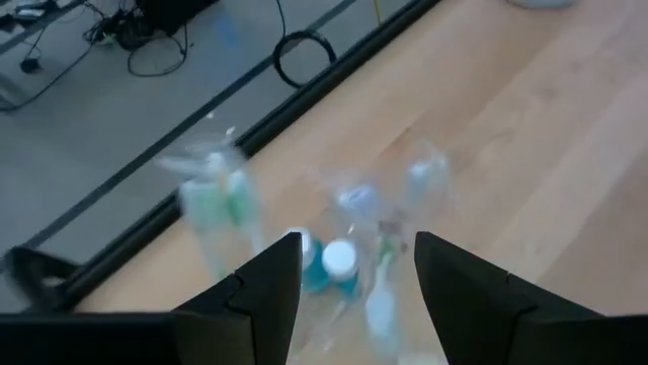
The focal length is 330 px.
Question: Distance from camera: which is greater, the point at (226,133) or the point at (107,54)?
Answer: the point at (107,54)

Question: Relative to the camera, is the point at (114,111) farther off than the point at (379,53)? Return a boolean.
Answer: true

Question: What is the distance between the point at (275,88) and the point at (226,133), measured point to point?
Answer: 0.34 metres

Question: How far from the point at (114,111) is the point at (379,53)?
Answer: 1.86 metres

